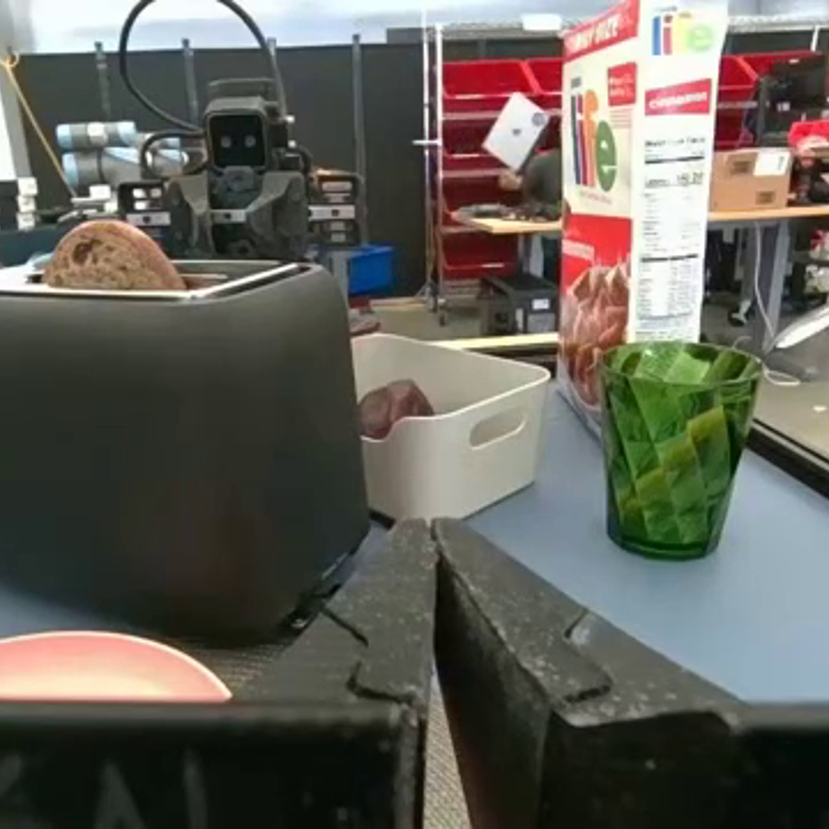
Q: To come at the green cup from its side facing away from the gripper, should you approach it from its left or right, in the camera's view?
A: Right.
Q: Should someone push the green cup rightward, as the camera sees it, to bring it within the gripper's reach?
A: No.
